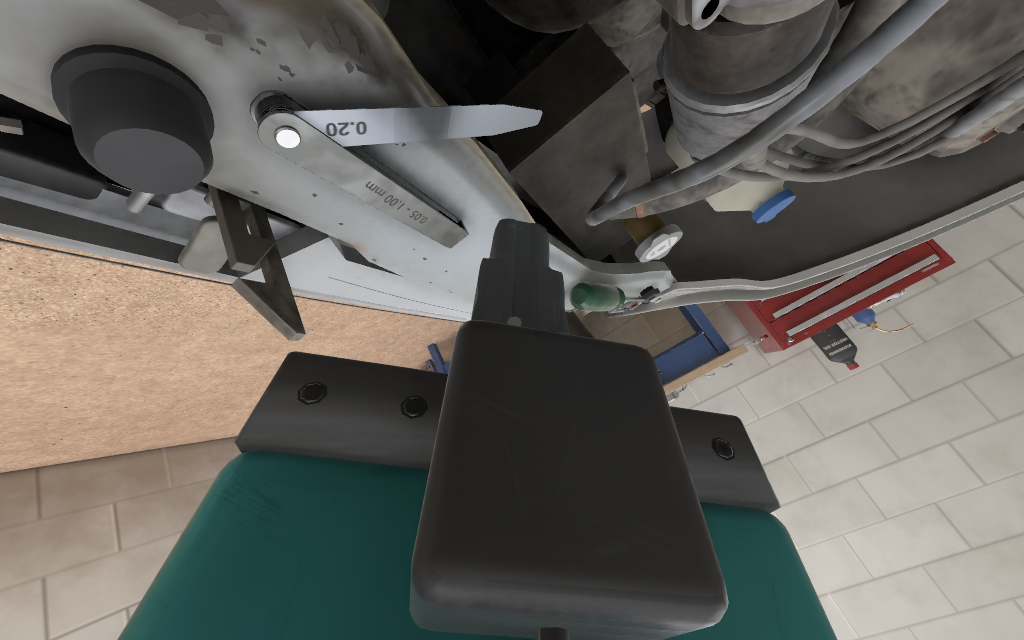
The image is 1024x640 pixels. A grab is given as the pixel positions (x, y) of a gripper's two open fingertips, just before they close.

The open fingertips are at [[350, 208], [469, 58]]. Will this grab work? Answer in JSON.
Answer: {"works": true}

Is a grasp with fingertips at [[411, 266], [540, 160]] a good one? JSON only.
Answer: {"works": false, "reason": "off_balance"}

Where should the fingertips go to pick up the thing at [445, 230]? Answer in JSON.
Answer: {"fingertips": [[354, 213], [528, 56]]}

